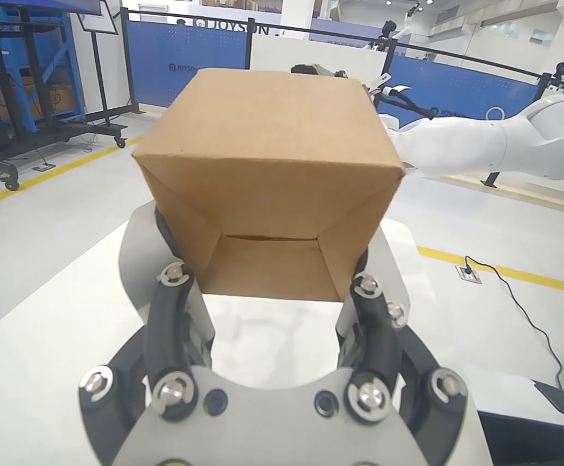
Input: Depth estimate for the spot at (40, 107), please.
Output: 1.88m
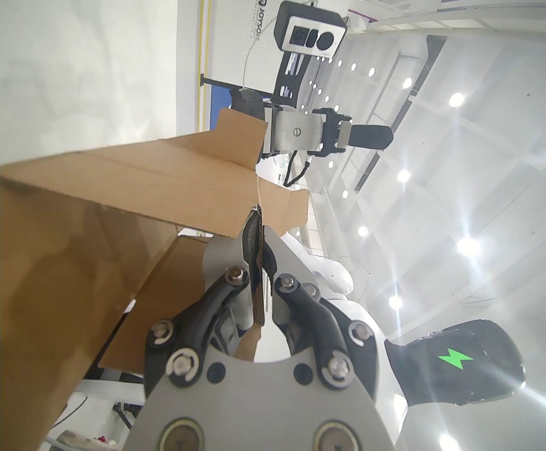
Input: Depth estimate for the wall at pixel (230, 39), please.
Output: 2.19m
